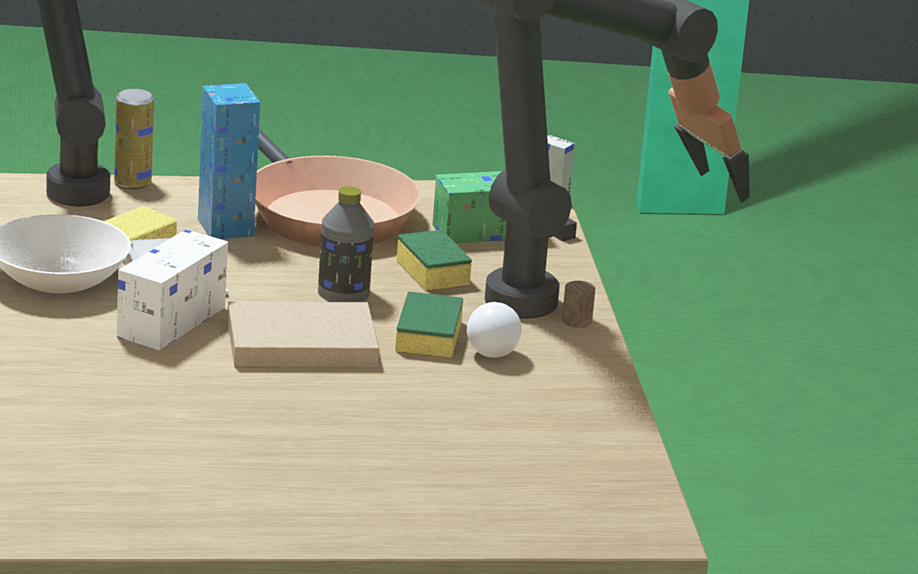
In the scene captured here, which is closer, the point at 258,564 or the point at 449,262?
the point at 258,564

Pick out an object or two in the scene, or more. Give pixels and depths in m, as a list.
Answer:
- box (171, 289): 3.965 m
- pan (315, 192): 4.455 m

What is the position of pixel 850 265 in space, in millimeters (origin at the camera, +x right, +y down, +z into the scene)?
(820, -44, 6592)

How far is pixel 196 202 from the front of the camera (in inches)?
173.37

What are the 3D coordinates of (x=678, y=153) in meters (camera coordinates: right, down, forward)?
(0.468, -0.285, 6.707)

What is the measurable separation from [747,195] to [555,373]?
486 mm

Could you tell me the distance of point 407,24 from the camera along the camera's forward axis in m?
7.518

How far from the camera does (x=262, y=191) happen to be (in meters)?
4.398

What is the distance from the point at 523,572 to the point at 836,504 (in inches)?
84.82

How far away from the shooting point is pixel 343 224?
4099 millimetres

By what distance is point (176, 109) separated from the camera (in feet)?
23.325

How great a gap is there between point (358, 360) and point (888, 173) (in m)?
3.297

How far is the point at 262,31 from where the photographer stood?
752.4cm

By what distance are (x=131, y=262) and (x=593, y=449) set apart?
0.642m

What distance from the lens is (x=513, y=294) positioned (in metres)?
4.125

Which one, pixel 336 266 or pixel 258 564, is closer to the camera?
pixel 258 564

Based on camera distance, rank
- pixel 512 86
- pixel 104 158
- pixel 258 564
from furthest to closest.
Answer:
1. pixel 104 158
2. pixel 512 86
3. pixel 258 564

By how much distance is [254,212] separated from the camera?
169.20 inches
